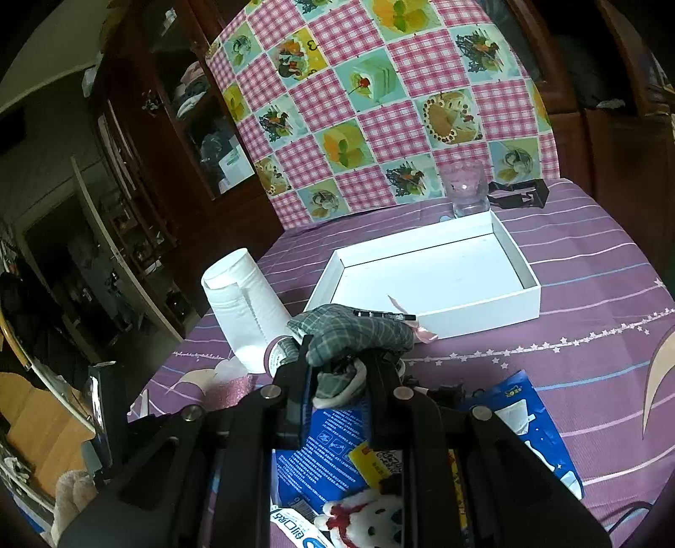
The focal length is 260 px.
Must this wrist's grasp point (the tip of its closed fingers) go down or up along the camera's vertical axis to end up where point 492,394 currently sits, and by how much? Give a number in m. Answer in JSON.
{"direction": "down", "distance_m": 0.055}

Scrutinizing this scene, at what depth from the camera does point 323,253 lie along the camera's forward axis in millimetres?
561

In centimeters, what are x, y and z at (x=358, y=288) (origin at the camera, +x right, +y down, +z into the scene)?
(3.6, 1.6, 38.3)

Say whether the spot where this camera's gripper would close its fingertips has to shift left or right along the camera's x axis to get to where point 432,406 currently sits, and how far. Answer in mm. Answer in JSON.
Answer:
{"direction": "right", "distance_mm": 29}

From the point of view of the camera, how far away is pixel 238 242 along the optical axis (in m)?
0.941

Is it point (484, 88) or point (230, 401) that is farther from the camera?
point (484, 88)

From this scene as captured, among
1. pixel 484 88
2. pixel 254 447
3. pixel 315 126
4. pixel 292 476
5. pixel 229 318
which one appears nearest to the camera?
pixel 254 447

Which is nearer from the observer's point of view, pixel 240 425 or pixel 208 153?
pixel 240 425

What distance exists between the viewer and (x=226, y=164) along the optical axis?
31.09 inches

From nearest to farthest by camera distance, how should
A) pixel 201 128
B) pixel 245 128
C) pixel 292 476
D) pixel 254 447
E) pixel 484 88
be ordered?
pixel 254 447 < pixel 292 476 < pixel 484 88 < pixel 245 128 < pixel 201 128

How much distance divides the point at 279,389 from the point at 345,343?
32mm

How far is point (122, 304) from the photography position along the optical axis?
267.0 cm

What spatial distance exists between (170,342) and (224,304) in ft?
7.304

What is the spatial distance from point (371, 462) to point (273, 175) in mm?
692

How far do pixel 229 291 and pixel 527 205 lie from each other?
0.480 meters

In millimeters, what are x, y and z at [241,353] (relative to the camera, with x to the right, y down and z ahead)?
(-124, 102, 322)

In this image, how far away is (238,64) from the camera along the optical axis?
45.3 cm

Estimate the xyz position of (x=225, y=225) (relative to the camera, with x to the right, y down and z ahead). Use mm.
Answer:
(-417, -200, 915)

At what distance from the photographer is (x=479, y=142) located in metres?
0.414

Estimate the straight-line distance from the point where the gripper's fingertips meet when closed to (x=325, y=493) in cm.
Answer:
13.3

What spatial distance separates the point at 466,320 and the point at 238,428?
217 mm

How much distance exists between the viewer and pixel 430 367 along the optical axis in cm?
21.9

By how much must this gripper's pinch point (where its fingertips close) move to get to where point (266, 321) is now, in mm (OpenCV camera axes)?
(-84, 16, 178)

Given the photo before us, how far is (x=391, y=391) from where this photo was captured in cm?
8.0

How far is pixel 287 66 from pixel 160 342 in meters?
2.578

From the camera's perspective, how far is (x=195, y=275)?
4.096ft
